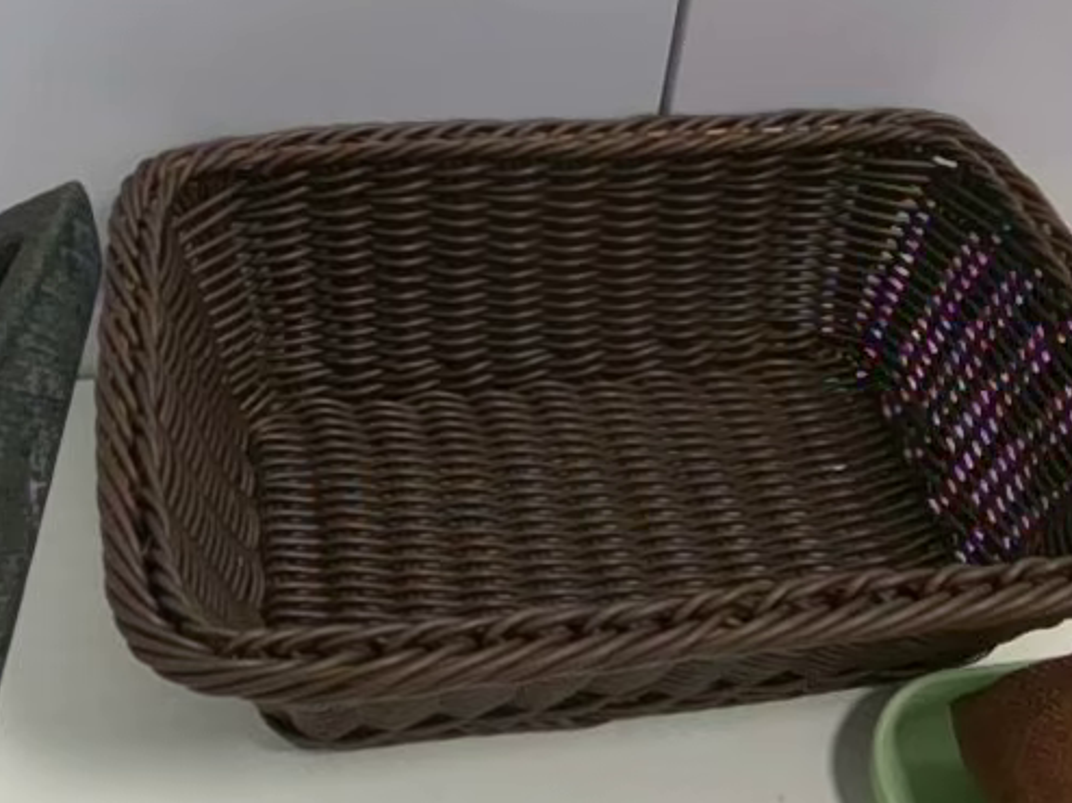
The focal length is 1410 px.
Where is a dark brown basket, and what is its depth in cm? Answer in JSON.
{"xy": [649, 413], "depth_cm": 50.8}
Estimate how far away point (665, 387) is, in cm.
51.8
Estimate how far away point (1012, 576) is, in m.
0.356
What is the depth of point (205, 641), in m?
0.327
